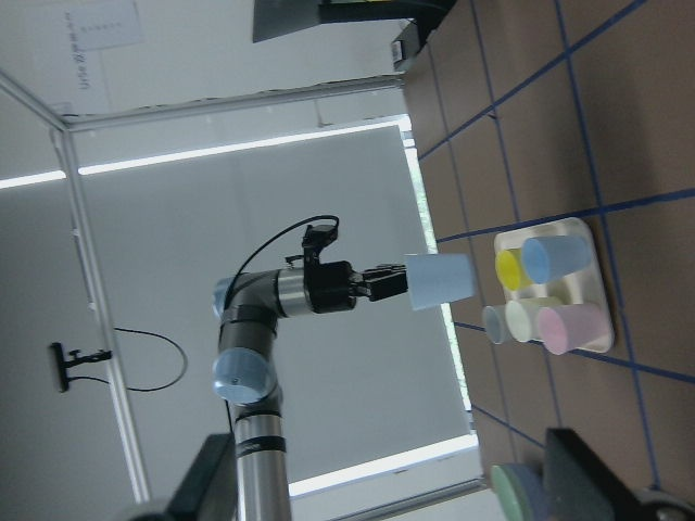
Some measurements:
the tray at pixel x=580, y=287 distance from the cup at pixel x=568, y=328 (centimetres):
11
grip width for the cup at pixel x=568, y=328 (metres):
0.07
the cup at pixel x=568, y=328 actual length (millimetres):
99
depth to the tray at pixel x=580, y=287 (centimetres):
83
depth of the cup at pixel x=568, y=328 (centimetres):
76
